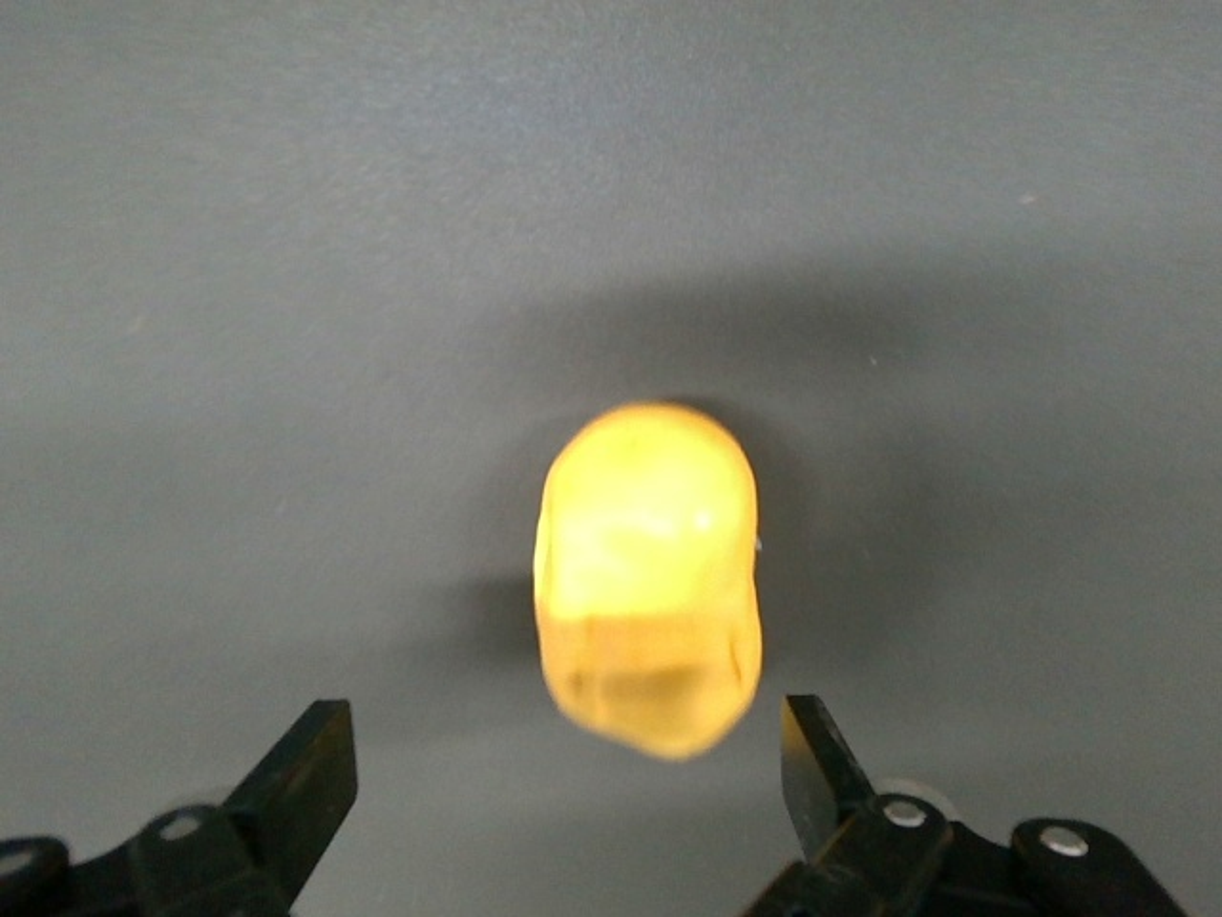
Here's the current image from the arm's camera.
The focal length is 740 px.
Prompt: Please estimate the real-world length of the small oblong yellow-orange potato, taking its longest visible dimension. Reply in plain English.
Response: In the real world, the longest dimension of the small oblong yellow-orange potato is about 8.6 centimeters.

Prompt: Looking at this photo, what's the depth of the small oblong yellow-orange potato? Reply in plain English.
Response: The camera sees the small oblong yellow-orange potato at a depth of 17.0 centimeters.

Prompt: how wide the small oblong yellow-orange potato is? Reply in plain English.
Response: Width-wise, the small oblong yellow-orange potato comes in at 5.2 centimeters.

